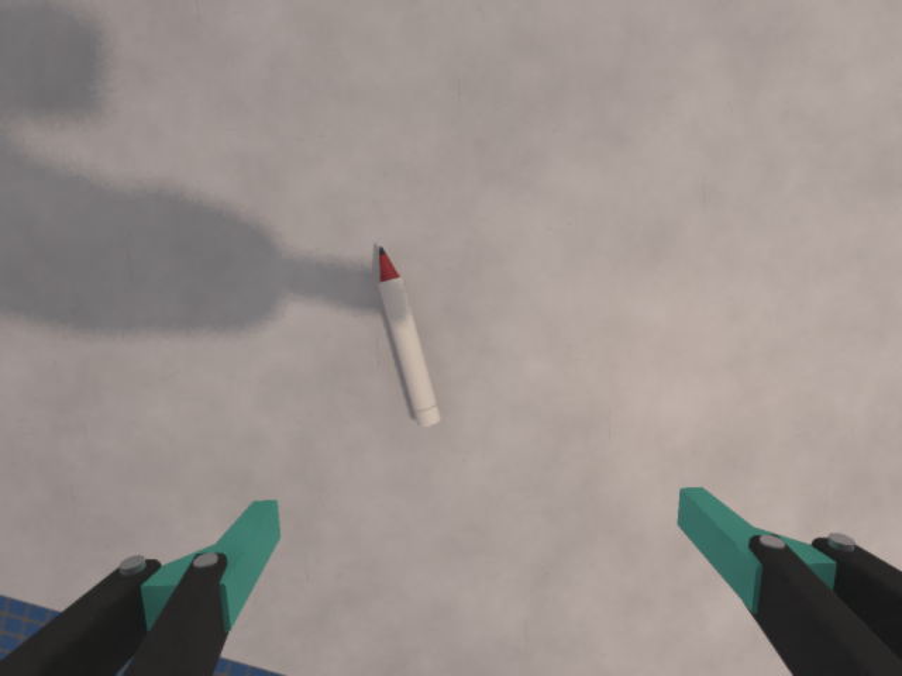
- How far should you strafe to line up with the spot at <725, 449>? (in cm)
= right: 18
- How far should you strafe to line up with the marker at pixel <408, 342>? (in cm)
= left: 3
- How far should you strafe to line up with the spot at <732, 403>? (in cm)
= right: 18
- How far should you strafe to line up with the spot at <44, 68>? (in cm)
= left: 24
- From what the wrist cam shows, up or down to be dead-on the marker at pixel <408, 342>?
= up
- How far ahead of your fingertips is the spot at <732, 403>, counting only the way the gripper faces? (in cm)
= 18
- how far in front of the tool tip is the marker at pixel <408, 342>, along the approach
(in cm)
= 17
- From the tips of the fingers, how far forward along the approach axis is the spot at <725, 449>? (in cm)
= 18
